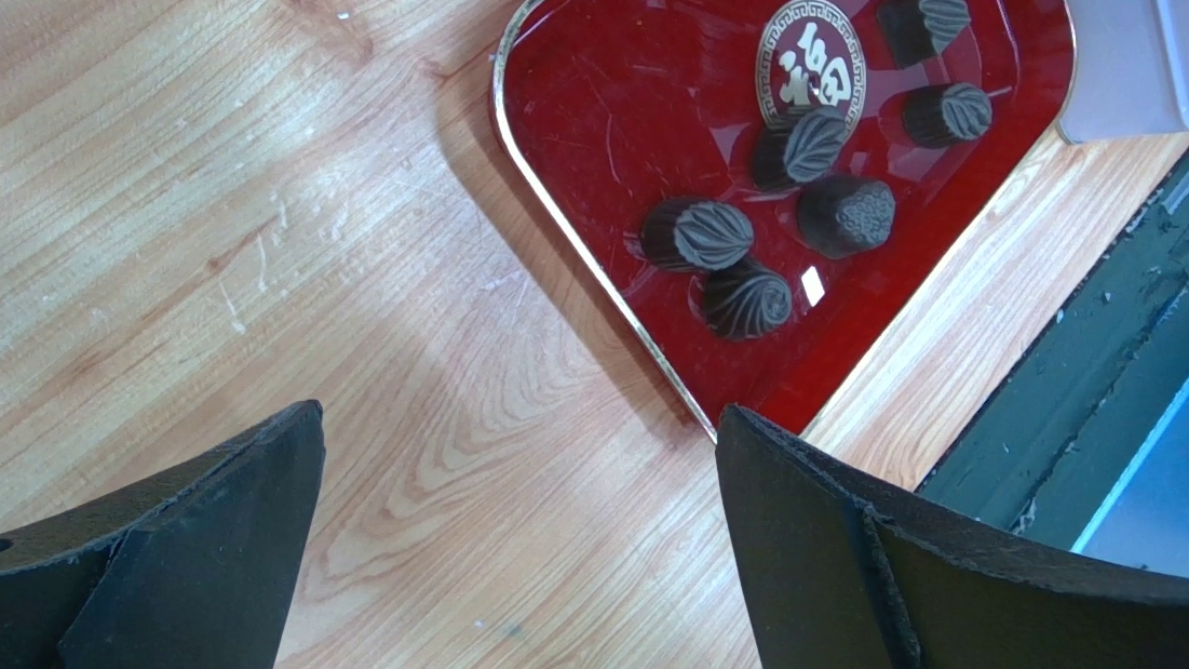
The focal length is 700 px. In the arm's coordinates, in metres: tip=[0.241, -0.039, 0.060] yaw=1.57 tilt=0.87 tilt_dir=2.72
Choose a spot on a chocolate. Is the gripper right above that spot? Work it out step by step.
Chocolate: pixel (846, 209)
Going straight down, the gripper lands at: (434, 385)
Offset right in the picture ≈ 0.144 m
Offset up in the picture ≈ 0.054 m
Picture right, in the arm's axes = (cos(yaw), sin(yaw)) = (cos(1.57), sin(1.57)) = (0.001, 1.000)
Picture up, in the arm's axes = (-sin(yaw), cos(yaw)) = (-1.000, 0.001)
Move = offset right * picture right + offset up * picture up = 0.144 * (0.001, 1.000) + 0.054 * (-1.000, 0.001) = (-0.054, 0.144) m
New position = tip + move = (0.241, -0.039) + (-0.054, 0.144) = (0.187, 0.105) m
Length of the move = sqrt((-0.054)^2 + 0.144^2) = 0.154 m
Lined up (within 0.02 m)? 0.154 >= 0.02, so no
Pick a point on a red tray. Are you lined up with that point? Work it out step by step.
Red tray: pixel (635, 54)
Going straight down, the gripper lands at: (434, 385)
Offset right in the picture ≈ 0.064 m
Offset up in the picture ≈ 0.098 m
Picture right, in the arm's axes = (cos(yaw), sin(yaw)) = (cos(1.57), sin(1.57)) = (0.001, 1.000)
Picture up, in the arm's axes = (-sin(yaw), cos(yaw)) = (-1.000, 0.001)
Move = offset right * picture right + offset up * picture up = 0.064 * (0.001, 1.000) + 0.098 * (-1.000, 0.001) = (-0.098, 0.064) m
New position = tip + move = (0.241, -0.039) + (-0.098, 0.064) = (0.143, 0.025) m
Length of the move = sqrt((-0.098)^2 + 0.064^2) = 0.117 m
Lined up (within 0.02 m)? 0.117 >= 0.02, so no
